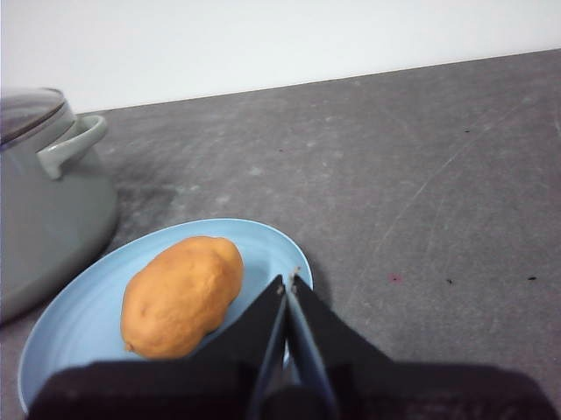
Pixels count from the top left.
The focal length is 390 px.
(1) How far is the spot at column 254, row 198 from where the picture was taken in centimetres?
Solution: Approximately 42.6 centimeters
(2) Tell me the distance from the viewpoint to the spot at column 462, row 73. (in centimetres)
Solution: Approximately 62.2 centimeters
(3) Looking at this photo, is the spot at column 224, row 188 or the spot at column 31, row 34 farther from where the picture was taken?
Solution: The spot at column 31, row 34
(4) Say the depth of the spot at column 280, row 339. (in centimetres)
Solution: Approximately 10.8 centimeters
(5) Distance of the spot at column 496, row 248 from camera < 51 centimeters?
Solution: Yes
